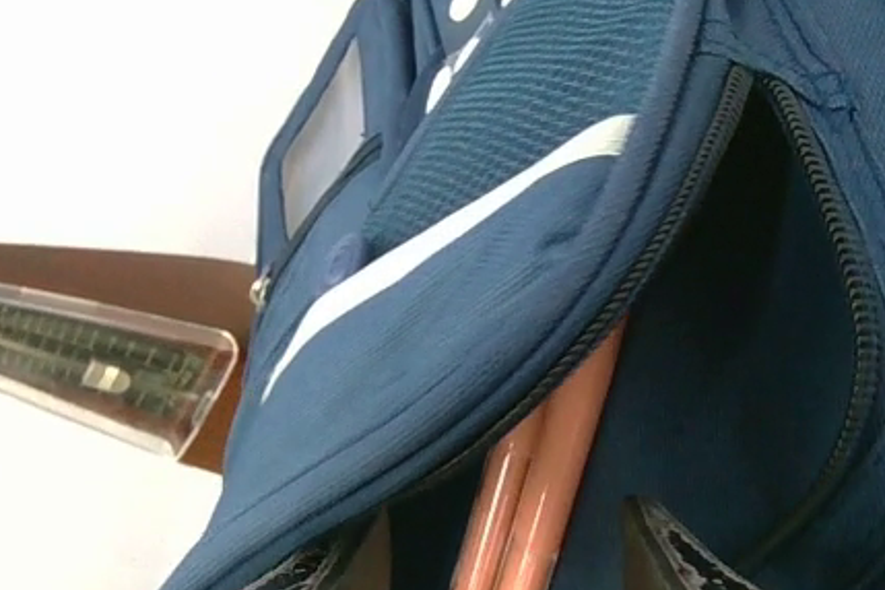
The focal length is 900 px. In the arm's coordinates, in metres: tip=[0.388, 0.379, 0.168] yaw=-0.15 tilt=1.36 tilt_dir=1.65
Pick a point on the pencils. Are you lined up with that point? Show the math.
Pencils: pixel (533, 531)
Going straight down, the gripper lands at: (507, 514)
Gap right in the image ≈ -0.015 m (as if seen from straight overhead; perspective puts the point's pixel right of the landing spot)
Gap up in the image ≈ 0.003 m
Image right, in the arm's axes = (cos(yaw), sin(yaw)) = (cos(-0.15), sin(-0.15)) = (0.989, -0.149)
Image up, in the arm's axes = (-sin(yaw), cos(yaw)) = (0.149, 0.989)
Move = gap right × image right + gap up × image up = -0.015 × (0.989, -0.149) + 0.003 × (0.149, 0.989) = (-0.014, 0.005) m
New position = tip + move = (0.388, 0.379) + (-0.014, 0.005) = (0.374, 0.384) m
Length of the move = √((-0.014)² + 0.005²) = 0.015 m
Lined up (within 0.02 m)? 0.015 < 0.02, so yes
